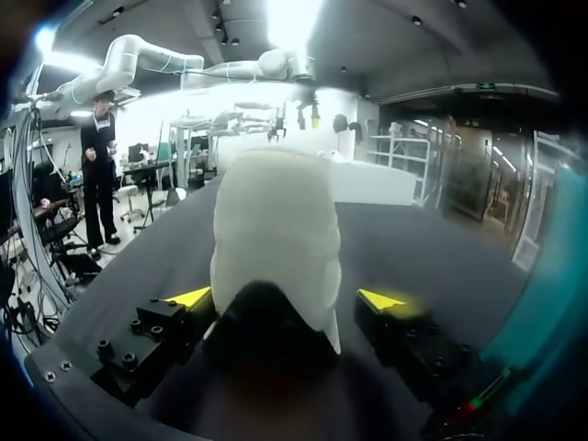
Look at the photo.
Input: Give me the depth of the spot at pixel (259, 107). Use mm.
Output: approx. 1519 millimeters
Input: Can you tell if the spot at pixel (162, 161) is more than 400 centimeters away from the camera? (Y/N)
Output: N
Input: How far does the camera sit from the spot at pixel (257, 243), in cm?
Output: approx. 8.0 centimeters
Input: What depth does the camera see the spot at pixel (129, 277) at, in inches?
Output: approx. 6.0 inches
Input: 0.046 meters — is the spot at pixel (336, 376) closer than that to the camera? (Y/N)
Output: N
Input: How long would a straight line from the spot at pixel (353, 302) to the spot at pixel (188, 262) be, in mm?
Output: approx. 176 millimeters
